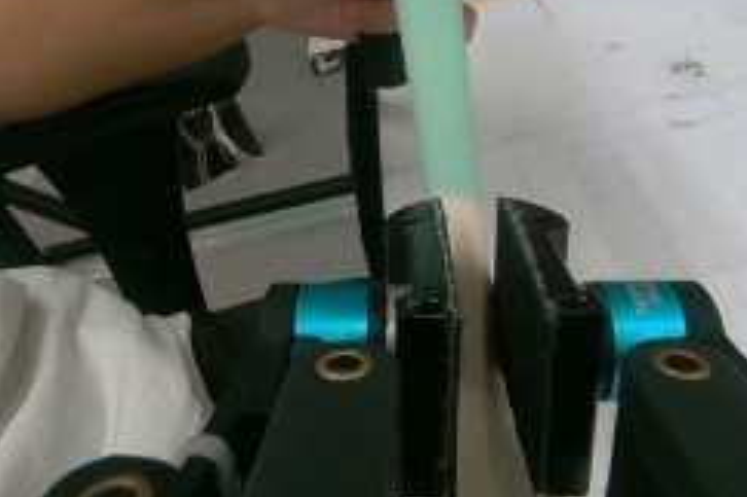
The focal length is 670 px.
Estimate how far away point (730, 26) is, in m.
0.38
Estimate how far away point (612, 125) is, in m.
0.33
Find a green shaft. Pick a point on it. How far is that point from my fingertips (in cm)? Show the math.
Where the fingertips would meet: at (454, 272), depth: about 11.2 cm
Green shaft: at (436, 63), depth: about 12.2 cm
Ahead = object depth - fingertip depth = 12.2 - 11.2 = 1.0 cm
Right of the fingertips: about -0.2 cm
Down from the fingertips: about -3.7 cm
Total distance = sqrt(ahead^2 + right^2 + down^2) = sqrt(1.0^2 + (-0.2)^2 + (-3.7)^2) = 3.8 cm
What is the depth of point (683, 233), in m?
0.26
